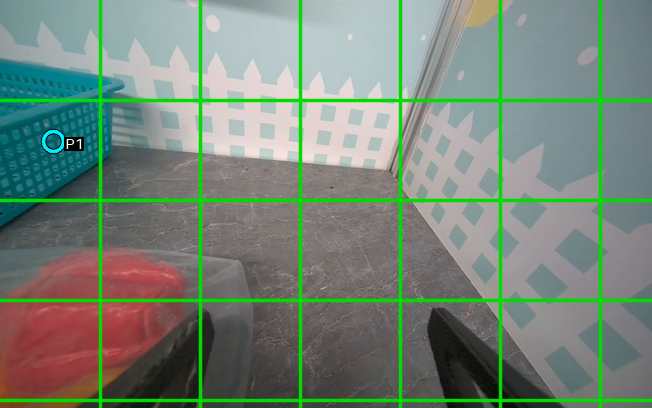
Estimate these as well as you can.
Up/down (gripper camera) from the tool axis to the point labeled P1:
Up.
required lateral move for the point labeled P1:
Left.
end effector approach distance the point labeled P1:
20.0 centimeters.
